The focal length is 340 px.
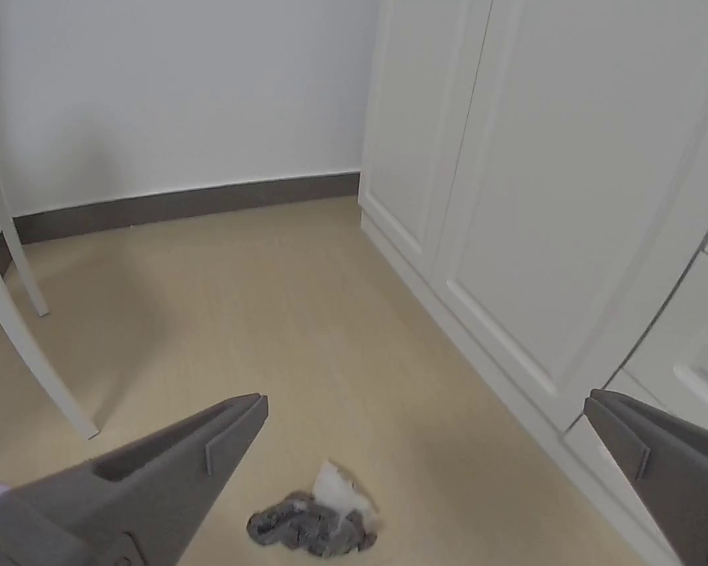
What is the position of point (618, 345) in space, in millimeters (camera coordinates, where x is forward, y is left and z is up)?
(351, -322, -90)

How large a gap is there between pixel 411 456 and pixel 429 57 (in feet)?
2.340

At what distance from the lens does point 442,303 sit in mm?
724

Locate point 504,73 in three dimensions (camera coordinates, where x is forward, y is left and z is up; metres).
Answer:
(0.406, -0.211, 0.302)

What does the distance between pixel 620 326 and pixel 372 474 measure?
0.421 metres

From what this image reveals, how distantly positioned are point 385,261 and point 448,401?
44.2 cm

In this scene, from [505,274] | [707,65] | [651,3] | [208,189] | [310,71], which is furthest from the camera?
[208,189]

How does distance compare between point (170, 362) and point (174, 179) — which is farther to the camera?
point (174, 179)

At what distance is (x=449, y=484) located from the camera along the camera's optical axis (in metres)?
0.503

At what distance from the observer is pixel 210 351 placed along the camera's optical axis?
2.236ft

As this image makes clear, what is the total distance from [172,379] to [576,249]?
2.310ft

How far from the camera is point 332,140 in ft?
3.513

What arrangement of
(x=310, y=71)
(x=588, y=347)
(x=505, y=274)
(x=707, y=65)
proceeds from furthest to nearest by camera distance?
1. (x=310, y=71)
2. (x=505, y=274)
3. (x=588, y=347)
4. (x=707, y=65)

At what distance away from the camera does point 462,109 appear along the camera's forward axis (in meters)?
0.511

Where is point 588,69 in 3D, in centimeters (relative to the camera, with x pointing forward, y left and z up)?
(28.9, -26.6, 24.5)

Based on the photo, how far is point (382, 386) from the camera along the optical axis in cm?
64.9

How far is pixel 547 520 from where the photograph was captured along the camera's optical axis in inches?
17.32

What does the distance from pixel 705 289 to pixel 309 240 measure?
0.915m

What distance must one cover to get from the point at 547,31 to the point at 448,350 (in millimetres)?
614

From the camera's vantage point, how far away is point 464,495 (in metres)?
0.487

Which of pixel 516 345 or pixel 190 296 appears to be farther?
pixel 190 296

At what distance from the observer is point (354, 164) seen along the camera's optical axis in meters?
1.159

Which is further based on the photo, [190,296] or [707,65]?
[190,296]
